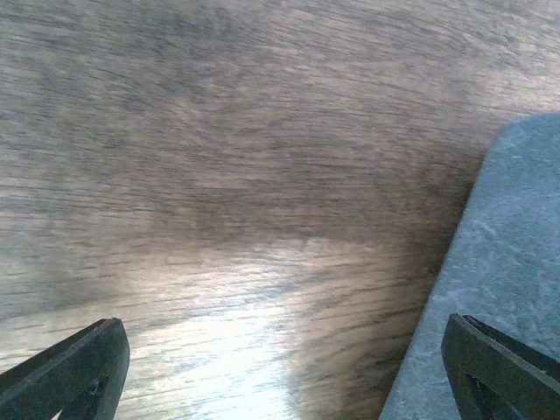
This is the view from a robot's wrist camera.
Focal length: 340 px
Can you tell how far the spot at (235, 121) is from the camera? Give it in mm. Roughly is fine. 114 mm.
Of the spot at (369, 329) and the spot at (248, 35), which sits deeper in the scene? The spot at (369, 329).
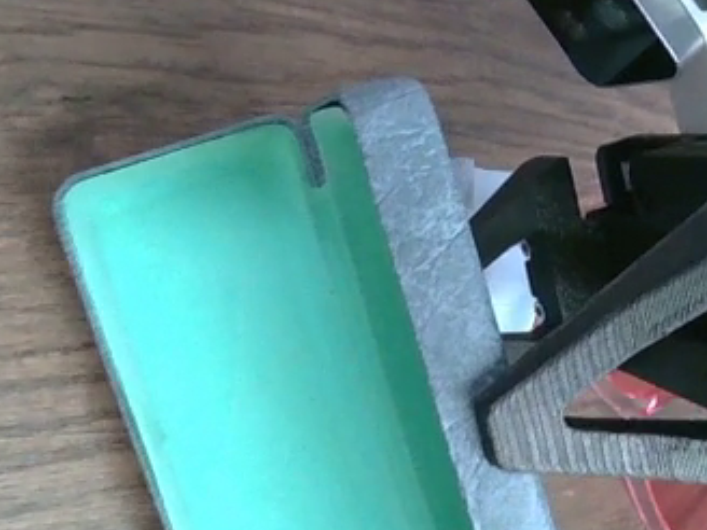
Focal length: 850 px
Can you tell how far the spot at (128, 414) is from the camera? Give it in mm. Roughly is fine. 212 mm.
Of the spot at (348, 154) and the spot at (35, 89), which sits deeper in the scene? The spot at (35, 89).
